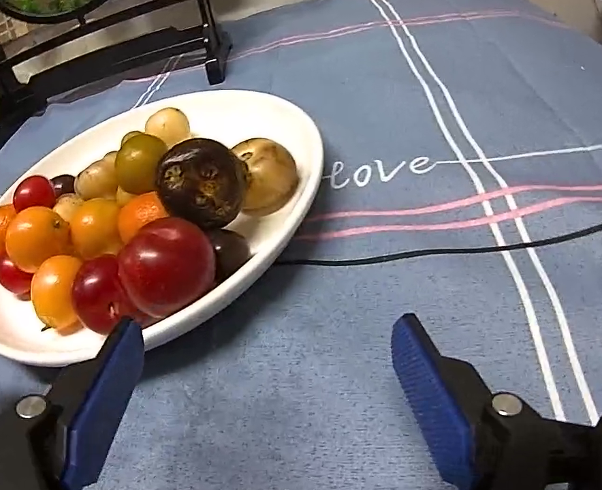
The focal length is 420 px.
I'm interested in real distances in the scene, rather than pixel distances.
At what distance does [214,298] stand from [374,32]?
1.275 feet

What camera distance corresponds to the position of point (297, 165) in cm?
24.0

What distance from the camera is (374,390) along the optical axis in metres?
0.154

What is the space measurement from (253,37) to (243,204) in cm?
41.5

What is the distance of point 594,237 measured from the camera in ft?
0.562

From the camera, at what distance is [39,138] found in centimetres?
42.8

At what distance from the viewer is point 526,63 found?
312mm

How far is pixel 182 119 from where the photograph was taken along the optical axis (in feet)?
0.965

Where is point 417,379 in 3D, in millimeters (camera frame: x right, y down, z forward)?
(29, 34, 99)

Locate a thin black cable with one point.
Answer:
(514, 247)

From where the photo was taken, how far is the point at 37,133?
1.470 feet

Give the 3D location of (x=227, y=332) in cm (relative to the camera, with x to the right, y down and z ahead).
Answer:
(-3.3, 4.1, 18.9)

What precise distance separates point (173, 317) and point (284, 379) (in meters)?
0.051

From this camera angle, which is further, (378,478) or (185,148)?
(185,148)

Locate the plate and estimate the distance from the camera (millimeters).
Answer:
(276, 246), 179 millimeters

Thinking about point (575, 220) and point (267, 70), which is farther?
point (267, 70)

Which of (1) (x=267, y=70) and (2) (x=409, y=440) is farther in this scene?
(1) (x=267, y=70)

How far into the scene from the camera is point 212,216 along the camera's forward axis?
0.196 meters

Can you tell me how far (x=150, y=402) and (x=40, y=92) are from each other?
546 mm
